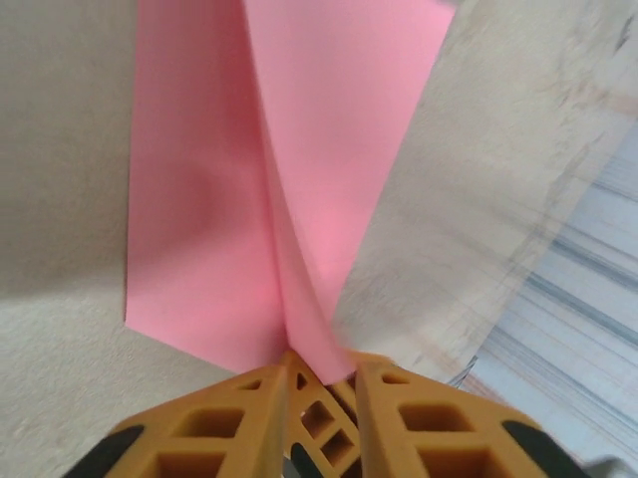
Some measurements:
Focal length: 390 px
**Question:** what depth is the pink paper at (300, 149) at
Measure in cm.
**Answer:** 12 cm.

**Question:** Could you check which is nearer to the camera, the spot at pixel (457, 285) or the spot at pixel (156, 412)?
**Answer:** The spot at pixel (156, 412).

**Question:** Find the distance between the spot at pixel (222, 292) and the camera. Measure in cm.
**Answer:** 13 cm.

